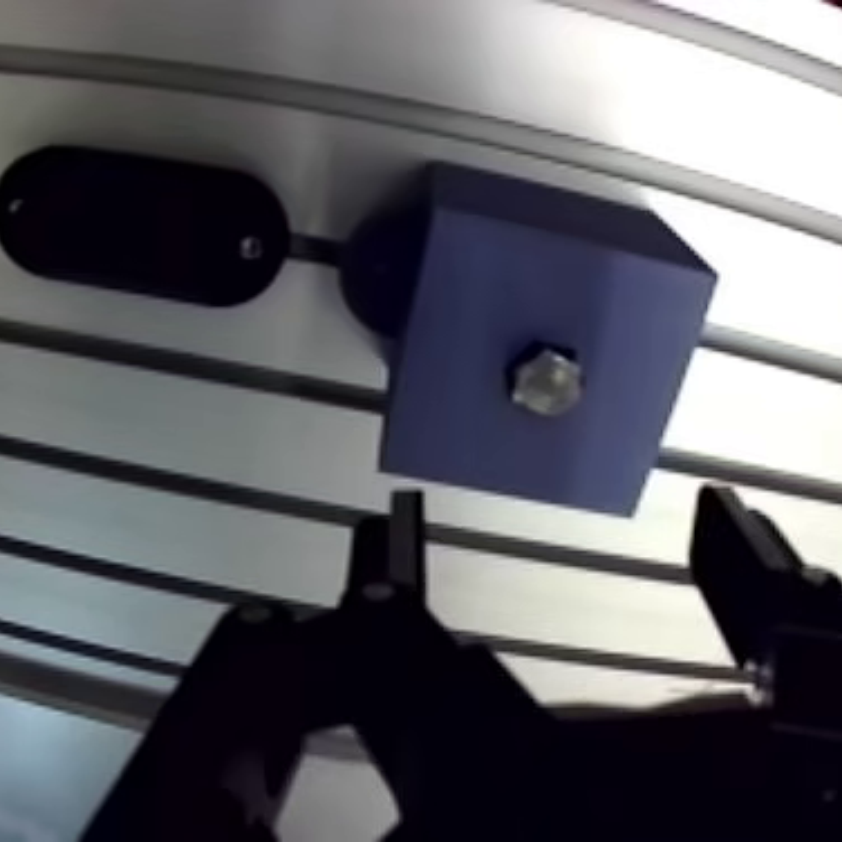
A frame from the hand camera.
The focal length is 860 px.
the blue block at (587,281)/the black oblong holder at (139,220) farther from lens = black oblong holder
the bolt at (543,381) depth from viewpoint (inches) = 9
